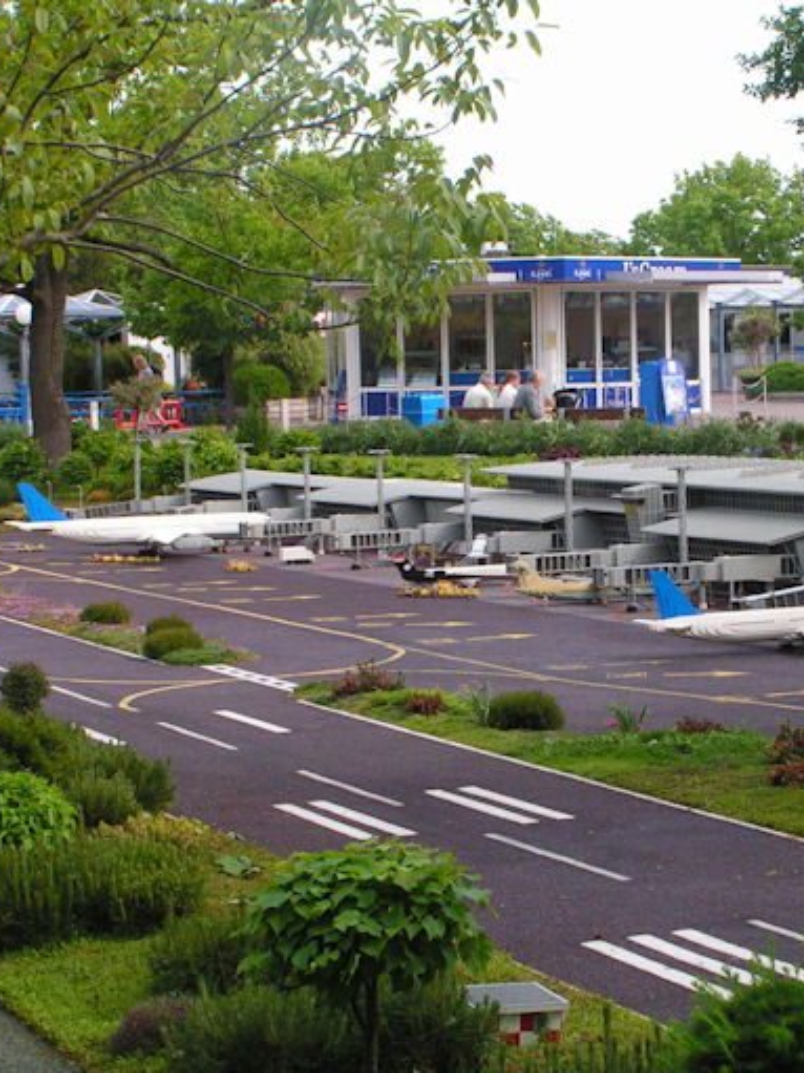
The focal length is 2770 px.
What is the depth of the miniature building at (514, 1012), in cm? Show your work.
Opposite edges: (468, 1003), (569, 1003)
Actual span ~ 23.9 cm
Span in pixels = 569 - 468 = 101 px
Depth = focal length * actual span / span in pixels = 2770 * 23.9 / 101 = 655.5 cm
